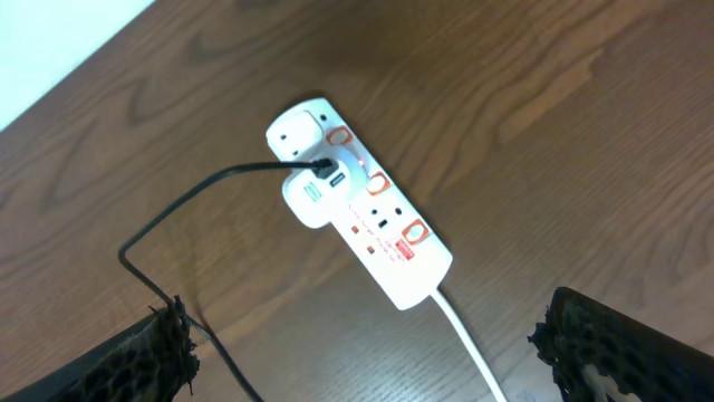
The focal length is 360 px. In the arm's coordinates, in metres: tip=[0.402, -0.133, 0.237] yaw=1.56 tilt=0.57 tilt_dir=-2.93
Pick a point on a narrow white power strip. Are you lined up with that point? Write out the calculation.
Narrow white power strip: pixel (350, 197)
Going straight down, the gripper lands at: (390, 271)
Error right in the picture ≈ -0.031 m
Error up in the picture ≈ 0.062 m
Picture right, in the arm's axes = (cos(yaw), sin(yaw)) = (cos(1.56), sin(1.56)) = (0.011, 1.000)
Picture up, in the arm's axes = (-sin(yaw), cos(yaw)) = (-1.000, 0.011)
Move = error right × picture right + error up × picture up = -0.031 × (0.011, 1.000) + 0.062 × (-1.000, 0.011) = (-0.062, -0.030) m
New position = tip + move = (0.402, -0.133) + (-0.062, -0.030) = (0.340, -0.163) m
Length of the move = √((-0.062)² + (-0.030)²) = 0.069 m
Lined up (within 0.02 m)? 0.069 ≥ 0.02, so no
